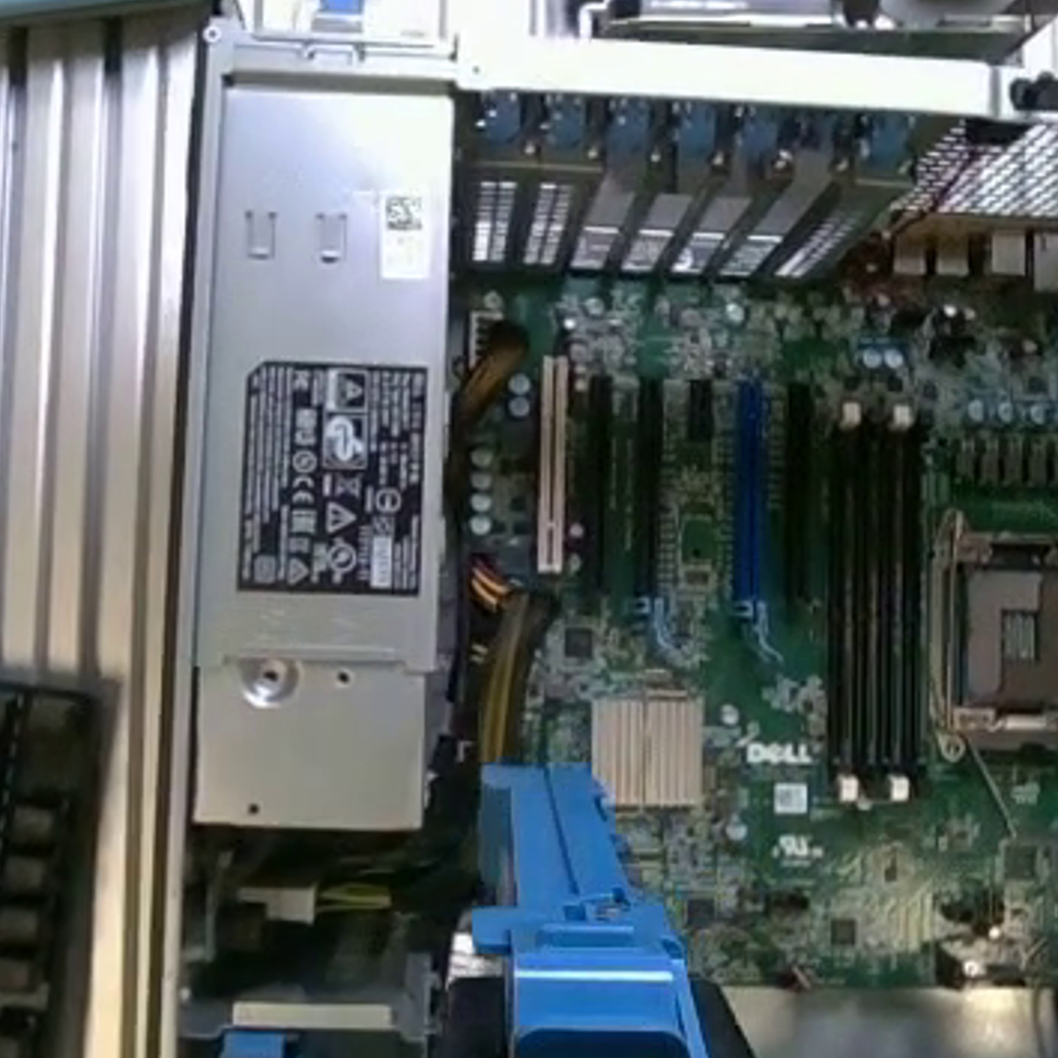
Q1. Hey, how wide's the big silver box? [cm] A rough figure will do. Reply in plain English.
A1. Around 7 cm, I'd say.

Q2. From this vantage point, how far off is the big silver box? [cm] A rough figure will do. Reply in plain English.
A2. Its depth is about 33 cm.

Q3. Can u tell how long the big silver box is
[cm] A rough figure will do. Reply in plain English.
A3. 22 cm or so.

